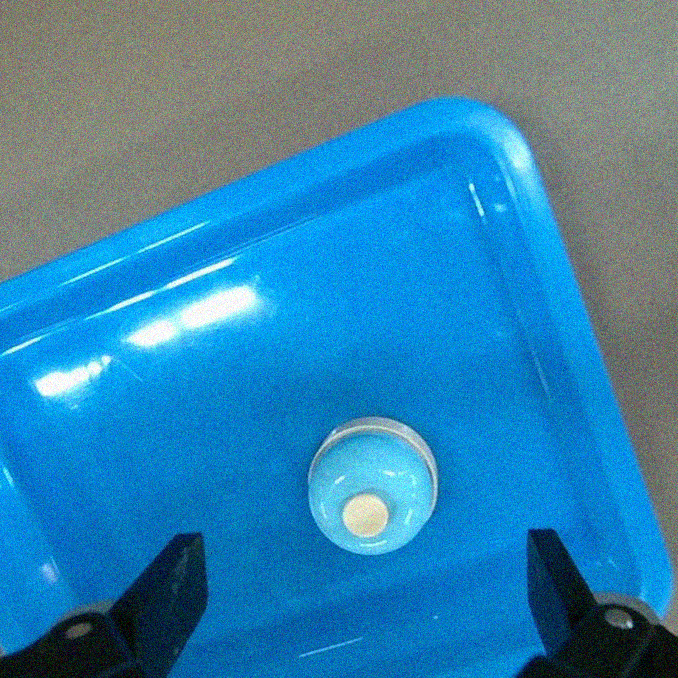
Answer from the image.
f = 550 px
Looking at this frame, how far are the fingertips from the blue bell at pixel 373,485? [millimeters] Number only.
78
